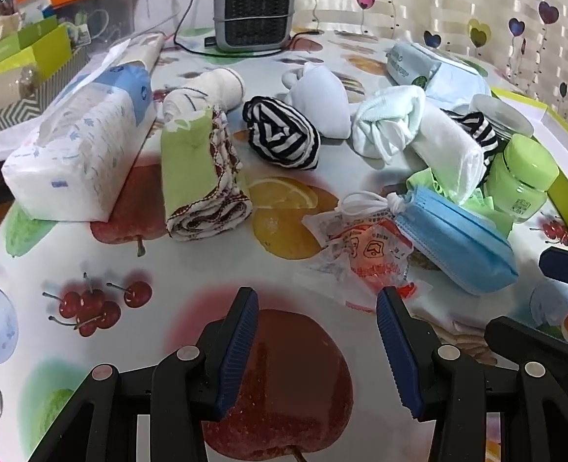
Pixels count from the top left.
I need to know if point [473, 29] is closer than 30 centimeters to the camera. No
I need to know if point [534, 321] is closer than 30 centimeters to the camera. Yes
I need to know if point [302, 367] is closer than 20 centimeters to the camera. Yes
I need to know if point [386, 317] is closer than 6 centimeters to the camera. No
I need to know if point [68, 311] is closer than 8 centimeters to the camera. No
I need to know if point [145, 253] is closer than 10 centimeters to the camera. No
